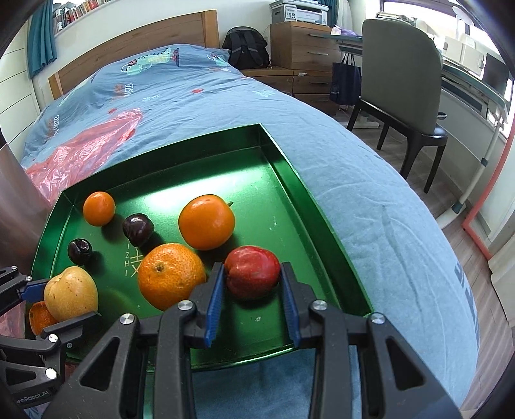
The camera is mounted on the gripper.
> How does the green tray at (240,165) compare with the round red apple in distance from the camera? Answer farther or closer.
farther
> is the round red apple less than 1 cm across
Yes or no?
No
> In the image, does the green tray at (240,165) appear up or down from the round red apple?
up
